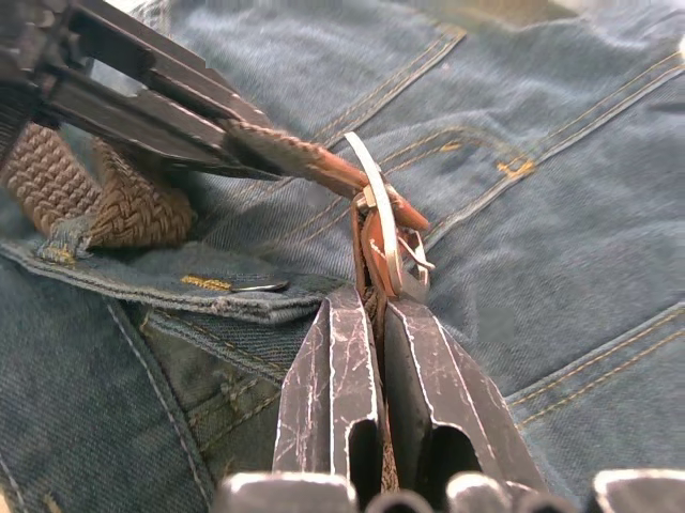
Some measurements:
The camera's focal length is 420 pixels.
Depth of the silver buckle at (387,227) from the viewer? 4 in.
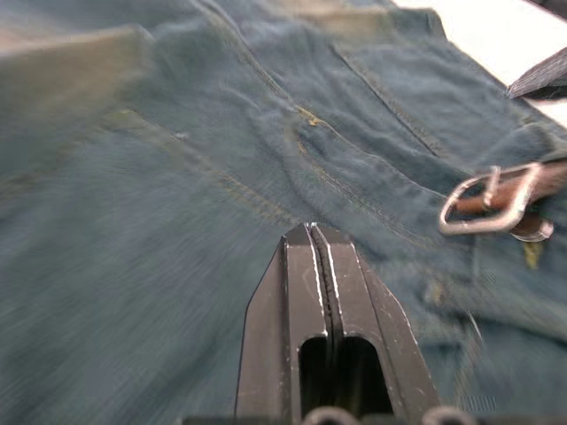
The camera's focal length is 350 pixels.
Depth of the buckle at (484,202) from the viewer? 7 in.
